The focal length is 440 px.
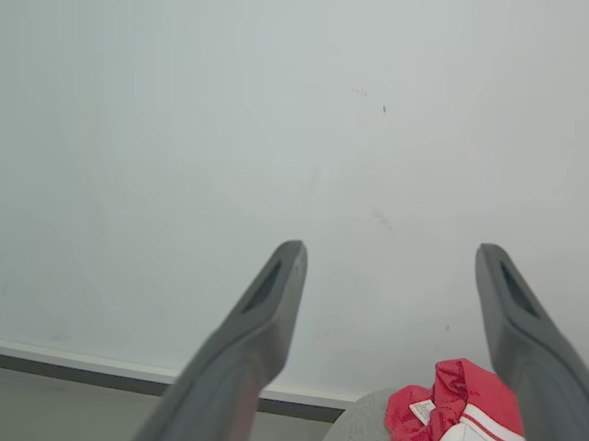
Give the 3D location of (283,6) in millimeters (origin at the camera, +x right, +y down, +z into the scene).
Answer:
(-12, -252, 527)

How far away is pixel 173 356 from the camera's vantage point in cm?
83.3

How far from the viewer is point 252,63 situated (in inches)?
22.34

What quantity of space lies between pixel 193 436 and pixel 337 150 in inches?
21.17

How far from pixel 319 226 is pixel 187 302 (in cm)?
27.5

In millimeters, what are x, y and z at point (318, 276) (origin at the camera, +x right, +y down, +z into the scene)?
(37, 87, 680)

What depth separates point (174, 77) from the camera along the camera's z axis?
1.982ft

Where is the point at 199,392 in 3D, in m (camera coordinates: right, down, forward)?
(-0.015, 0.027, 0.073)

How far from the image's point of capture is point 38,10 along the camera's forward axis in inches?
24.16

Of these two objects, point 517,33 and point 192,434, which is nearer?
point 192,434

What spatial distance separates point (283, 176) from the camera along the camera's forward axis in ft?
2.046

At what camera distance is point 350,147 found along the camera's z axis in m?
0.579

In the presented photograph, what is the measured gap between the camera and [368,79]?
53.4 centimetres

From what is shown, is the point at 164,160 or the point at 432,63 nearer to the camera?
the point at 432,63

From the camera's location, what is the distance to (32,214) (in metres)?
0.763

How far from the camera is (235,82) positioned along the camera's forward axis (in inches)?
23.00

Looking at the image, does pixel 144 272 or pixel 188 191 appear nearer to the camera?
pixel 188 191

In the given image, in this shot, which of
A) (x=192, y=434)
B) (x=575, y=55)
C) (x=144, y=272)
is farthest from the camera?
(x=144, y=272)

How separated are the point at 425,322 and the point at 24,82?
663 mm

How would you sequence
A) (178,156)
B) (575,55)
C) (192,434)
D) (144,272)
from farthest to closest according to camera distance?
(144,272)
(178,156)
(575,55)
(192,434)

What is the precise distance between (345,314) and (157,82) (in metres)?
0.427

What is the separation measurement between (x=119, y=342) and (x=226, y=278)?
0.266m

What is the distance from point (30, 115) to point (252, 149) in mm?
314
